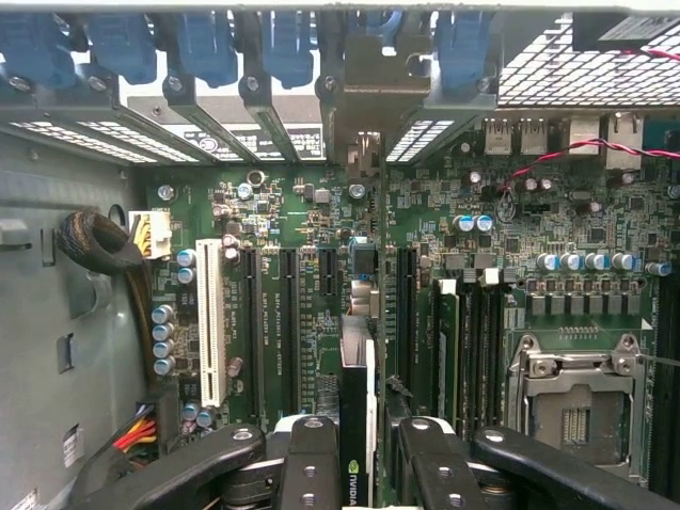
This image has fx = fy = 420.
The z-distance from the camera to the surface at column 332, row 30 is 10.3 centimeters.
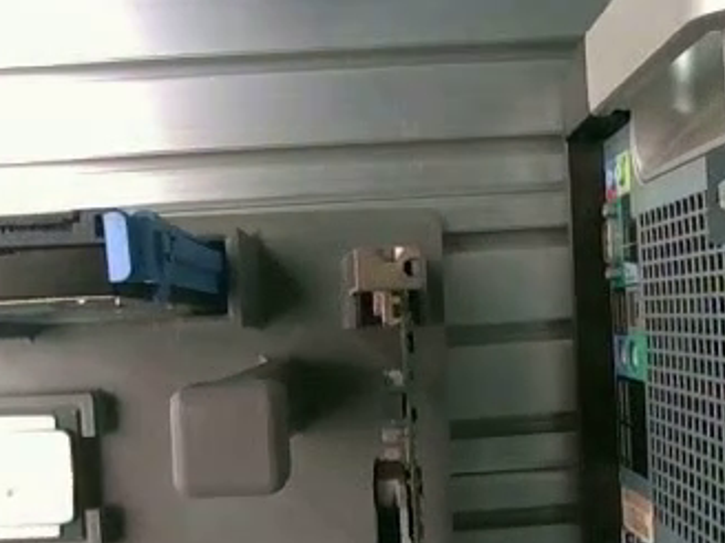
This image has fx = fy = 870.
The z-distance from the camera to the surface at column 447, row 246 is 37.3 centimeters.
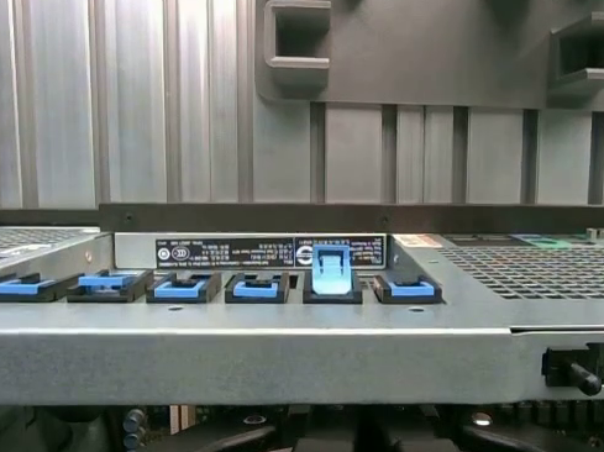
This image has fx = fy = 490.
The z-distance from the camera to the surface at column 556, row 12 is 25.0 centimeters.
